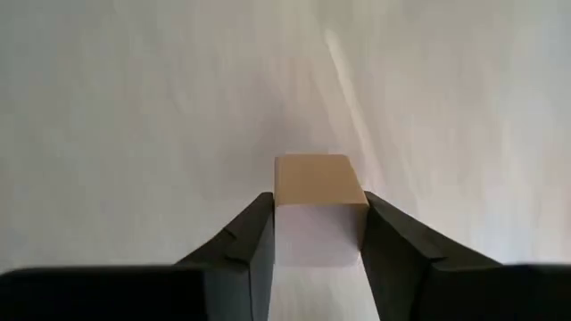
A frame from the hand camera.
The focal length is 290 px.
(1) how long the tan block is?
Solution: ~4.1 cm.
(2) Give your best guess for how wide the tan block is.
Solution: ~2.9 cm.
(3) Find the depth of the tan block.
Solution: ~9.9 cm.
